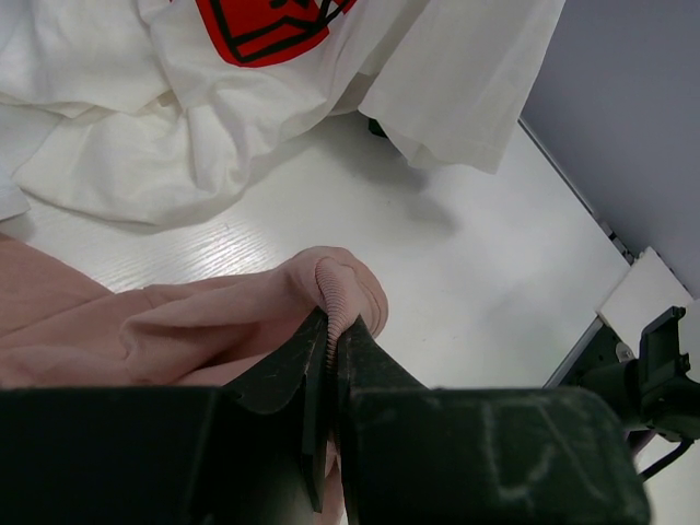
| distance camera to the point at 679,461 (centimeters) | 46.6 |
| depth offset the point at 150,23 relative to the point at 304,469 (centimeters) | 28.0 |
| the point at 289,39 z-depth (centimeters) | 37.9 |
| camera-to-point at 340,120 distance (centimeters) | 45.4 |
| the point at 304,469 distance from the point at 289,39 (centimeters) | 39.1 |
| the point at 679,461–the point at 101,74 distance (centimeters) | 67.3 |
| depth to the point at 269,245 (centimeters) | 36.0 |
